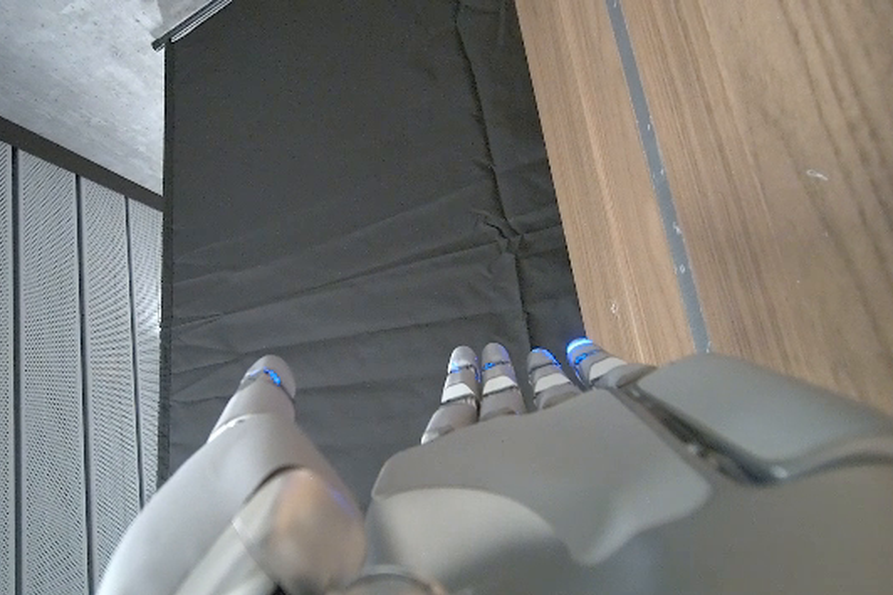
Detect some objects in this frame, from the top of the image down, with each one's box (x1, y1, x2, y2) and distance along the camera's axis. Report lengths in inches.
brown wooden panel: [517, 0, 693, 363], 12.6 in
black fabric curtain: [161, 0, 582, 504], 28.7 in

